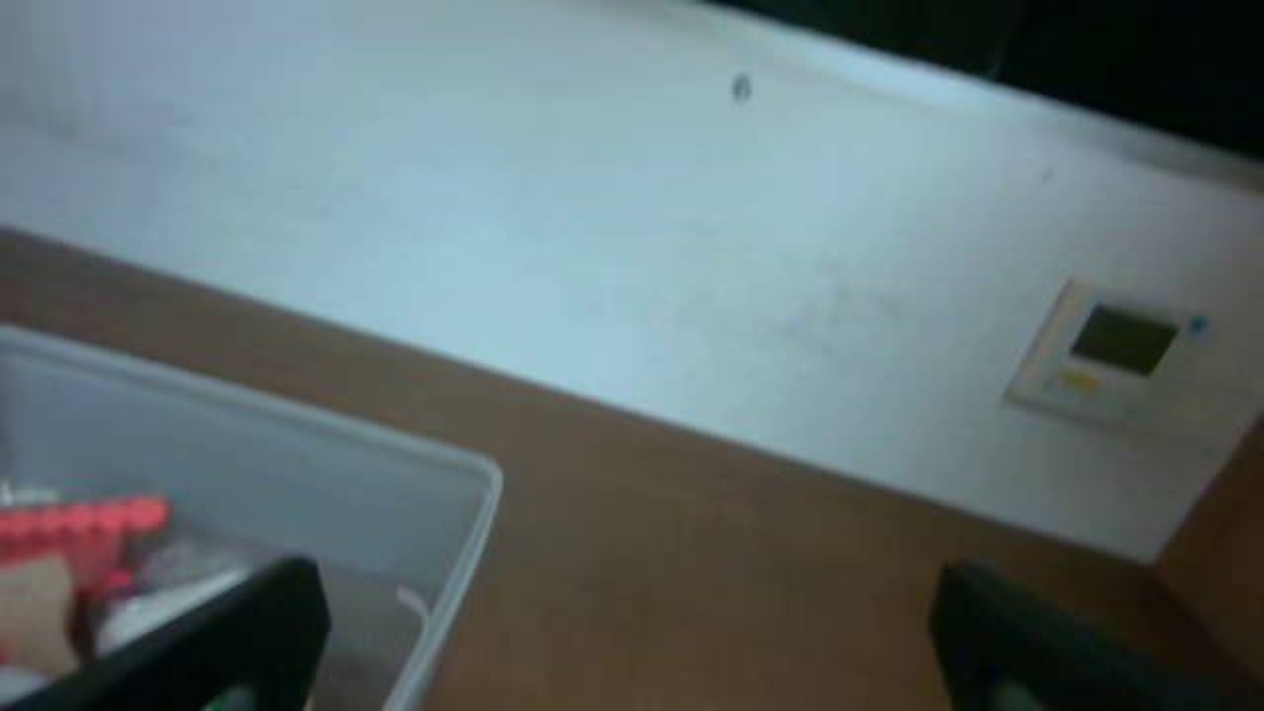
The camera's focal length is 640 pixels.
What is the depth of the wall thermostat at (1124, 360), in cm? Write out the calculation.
Physical size ≈ 14.0 cm
Edges: (1038, 338), (1184, 377)
Size in the image = √((1184 - 1038)² + (377 - 338)²) = 151 px
Depth = focal length · physical size / size in the image = 640 · 14.0 / 151 = 59.3 cm
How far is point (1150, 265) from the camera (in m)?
0.563
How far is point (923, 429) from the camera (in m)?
0.652
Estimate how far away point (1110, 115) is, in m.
0.546
